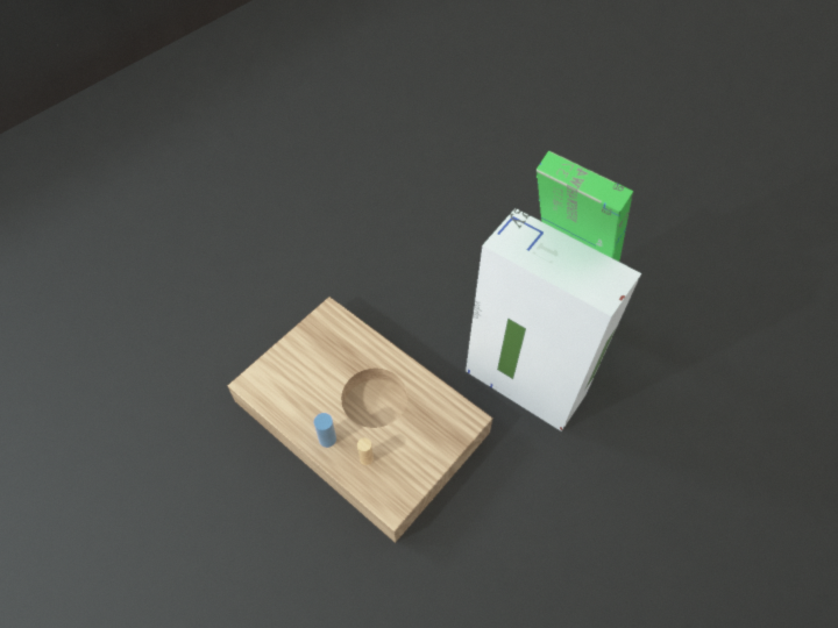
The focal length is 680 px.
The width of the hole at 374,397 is 5 cm.
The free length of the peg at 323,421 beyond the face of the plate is 3 cm.
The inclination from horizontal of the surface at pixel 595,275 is 0°.
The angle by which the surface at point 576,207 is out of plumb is 21°.
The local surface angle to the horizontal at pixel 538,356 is 90°.
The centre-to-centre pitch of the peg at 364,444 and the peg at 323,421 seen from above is 3 cm.
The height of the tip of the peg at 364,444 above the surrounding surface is 2 cm.
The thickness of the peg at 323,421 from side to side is 1 cm.
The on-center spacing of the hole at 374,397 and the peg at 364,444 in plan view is 4 cm.
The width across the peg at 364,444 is 1 cm.
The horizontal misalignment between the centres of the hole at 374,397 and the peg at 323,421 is 4 cm.
